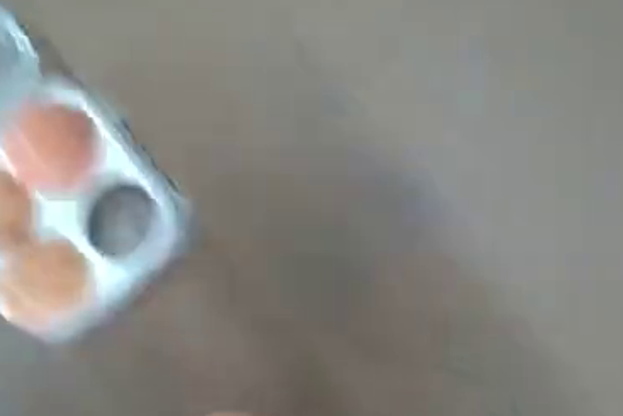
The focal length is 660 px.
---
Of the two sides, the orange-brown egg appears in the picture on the left.
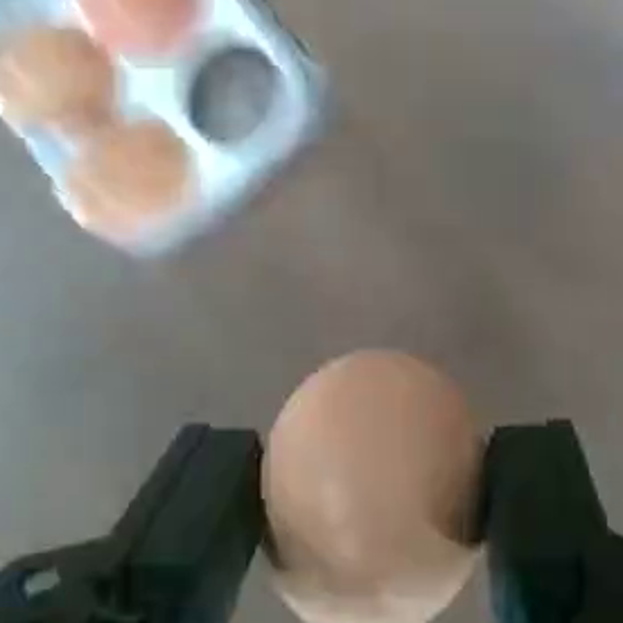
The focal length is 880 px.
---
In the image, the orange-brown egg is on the left.
